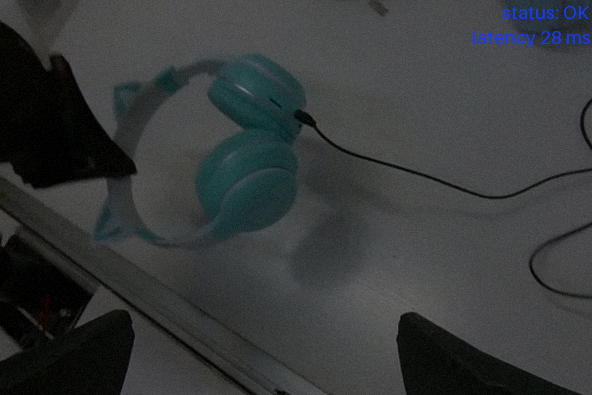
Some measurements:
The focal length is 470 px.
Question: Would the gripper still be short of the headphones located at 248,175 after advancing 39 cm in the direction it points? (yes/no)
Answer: no

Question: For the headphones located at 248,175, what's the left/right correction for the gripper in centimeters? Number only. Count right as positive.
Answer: -1.9

